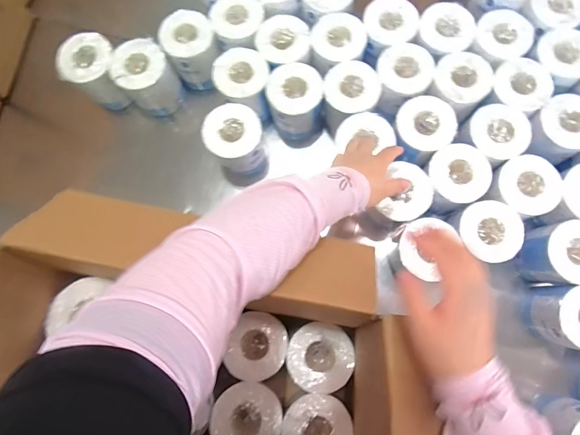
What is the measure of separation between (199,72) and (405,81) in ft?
1.254

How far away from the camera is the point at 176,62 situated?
0.676 metres

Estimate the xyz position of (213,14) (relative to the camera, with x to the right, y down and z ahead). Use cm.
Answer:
(-14.1, -37.6, 67.6)

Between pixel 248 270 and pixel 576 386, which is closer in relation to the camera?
pixel 248 270

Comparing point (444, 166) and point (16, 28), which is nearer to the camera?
point (444, 166)

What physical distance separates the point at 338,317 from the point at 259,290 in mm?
239

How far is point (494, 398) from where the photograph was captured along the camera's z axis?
273 millimetres

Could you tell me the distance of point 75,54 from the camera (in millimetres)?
669

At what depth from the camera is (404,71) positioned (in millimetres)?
623

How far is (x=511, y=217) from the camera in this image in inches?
21.62

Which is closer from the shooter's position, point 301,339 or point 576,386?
point 301,339

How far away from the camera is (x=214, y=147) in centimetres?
61.8

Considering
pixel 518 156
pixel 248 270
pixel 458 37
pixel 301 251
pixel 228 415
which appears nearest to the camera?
pixel 248 270

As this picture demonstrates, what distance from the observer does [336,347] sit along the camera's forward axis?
1.729 ft

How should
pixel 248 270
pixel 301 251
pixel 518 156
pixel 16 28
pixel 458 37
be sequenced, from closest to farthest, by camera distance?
pixel 248 270, pixel 301 251, pixel 518 156, pixel 458 37, pixel 16 28

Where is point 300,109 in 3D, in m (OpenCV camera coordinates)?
(0.018, -0.187, 0.621)

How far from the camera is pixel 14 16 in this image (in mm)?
774

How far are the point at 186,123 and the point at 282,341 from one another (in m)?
0.498

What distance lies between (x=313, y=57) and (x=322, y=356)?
517mm

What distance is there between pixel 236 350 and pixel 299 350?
0.094m

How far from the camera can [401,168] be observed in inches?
23.16

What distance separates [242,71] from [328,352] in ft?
1.617

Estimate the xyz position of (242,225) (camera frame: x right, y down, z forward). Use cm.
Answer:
(-4.0, 0.7, 31.1)
